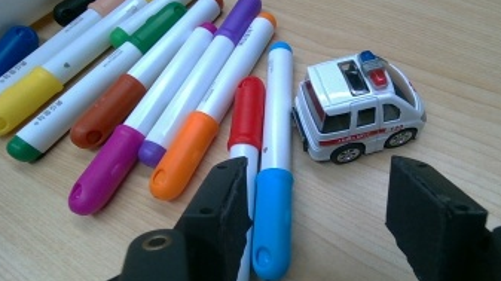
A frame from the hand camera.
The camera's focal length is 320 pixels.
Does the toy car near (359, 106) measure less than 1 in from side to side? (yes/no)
No.
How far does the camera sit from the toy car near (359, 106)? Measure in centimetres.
14.0 cm.
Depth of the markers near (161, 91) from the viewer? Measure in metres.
0.180 m.
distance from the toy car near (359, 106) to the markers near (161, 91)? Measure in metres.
0.111 m.
